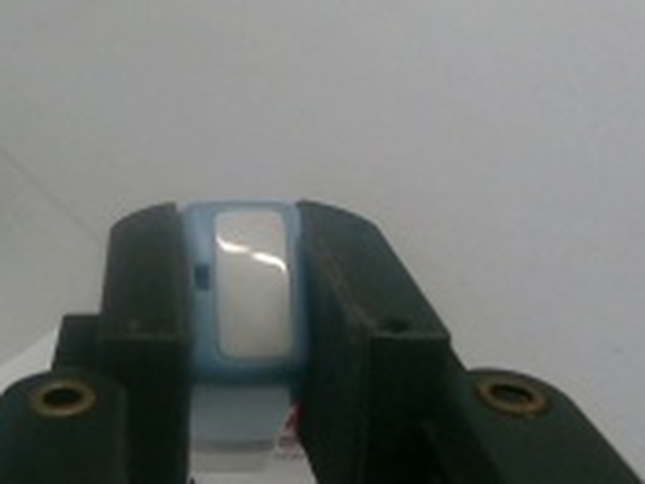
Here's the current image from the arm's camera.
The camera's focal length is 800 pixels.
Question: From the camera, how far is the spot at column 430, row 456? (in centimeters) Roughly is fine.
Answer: Close to 8 cm.

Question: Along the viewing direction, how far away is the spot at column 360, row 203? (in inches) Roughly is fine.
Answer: Close to 12 in.

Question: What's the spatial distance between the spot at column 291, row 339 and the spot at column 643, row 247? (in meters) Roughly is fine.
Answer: ~0.22 m

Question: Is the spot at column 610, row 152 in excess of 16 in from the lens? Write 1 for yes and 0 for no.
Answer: 0

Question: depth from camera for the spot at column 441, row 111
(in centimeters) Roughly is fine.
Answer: That's 34 cm.

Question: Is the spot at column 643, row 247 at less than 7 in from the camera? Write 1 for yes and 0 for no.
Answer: 0

